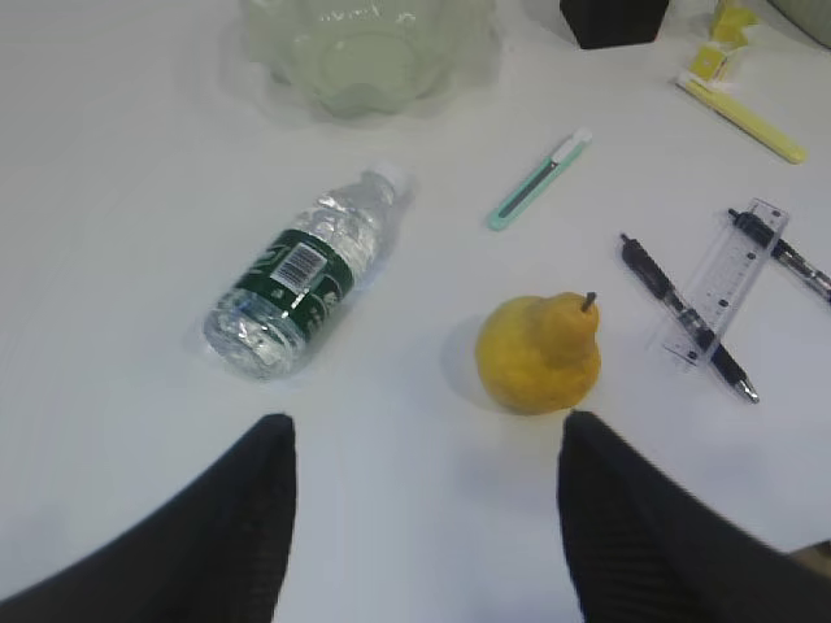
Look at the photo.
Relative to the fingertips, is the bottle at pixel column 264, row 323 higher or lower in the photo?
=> higher
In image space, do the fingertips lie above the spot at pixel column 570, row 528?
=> yes
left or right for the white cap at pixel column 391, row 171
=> left
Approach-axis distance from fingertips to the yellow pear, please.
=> approx. 22.1 centimetres
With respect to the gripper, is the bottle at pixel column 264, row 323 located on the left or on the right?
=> left
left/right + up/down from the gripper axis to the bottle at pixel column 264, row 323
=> 9.4 centimetres to the left / 8.0 centimetres down
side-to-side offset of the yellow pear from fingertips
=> 6.5 centimetres to the right
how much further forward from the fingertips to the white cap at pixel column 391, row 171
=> approx. 35.6 centimetres
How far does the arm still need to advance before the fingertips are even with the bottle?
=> approx. 24.2 centimetres
